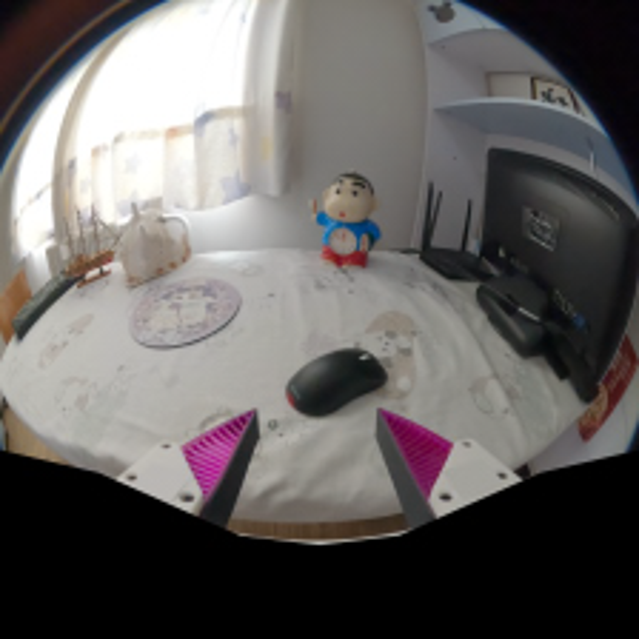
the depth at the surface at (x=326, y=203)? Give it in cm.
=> 50.7
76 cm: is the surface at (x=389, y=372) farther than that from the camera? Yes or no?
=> No.
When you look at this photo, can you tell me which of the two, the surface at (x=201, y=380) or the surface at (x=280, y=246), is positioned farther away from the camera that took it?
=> surface at (x=280, y=246)
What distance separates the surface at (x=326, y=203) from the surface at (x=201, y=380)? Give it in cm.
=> 43.0
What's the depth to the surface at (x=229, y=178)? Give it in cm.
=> 63.6
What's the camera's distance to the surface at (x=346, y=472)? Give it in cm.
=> 21.1
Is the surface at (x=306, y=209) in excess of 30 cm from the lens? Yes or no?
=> Yes.
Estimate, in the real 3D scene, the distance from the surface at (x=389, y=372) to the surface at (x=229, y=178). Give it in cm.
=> 69.3
